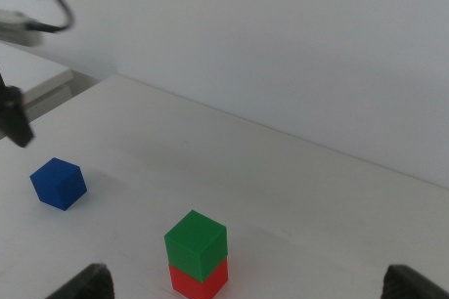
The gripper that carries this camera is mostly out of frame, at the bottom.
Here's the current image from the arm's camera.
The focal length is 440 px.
What's the approach distance from the fingertips to the green cube at (196, 239)?

About 0.324 m along the axis.

How far left/right must the TCP travel to sit in line with the green cube at (196, 239)?

0.040 m to the left.

